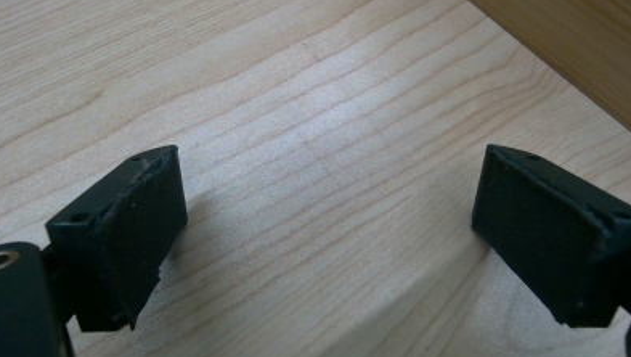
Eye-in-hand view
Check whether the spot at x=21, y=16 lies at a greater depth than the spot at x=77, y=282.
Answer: yep
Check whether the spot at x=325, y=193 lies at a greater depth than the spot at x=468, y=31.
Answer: nope
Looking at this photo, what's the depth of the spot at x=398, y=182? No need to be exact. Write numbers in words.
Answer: ten centimetres
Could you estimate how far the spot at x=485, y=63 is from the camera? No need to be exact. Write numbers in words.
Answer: twelve centimetres
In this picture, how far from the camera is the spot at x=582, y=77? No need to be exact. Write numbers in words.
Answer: twelve centimetres
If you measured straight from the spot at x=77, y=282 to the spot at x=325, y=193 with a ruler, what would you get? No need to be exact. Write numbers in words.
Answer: six centimetres
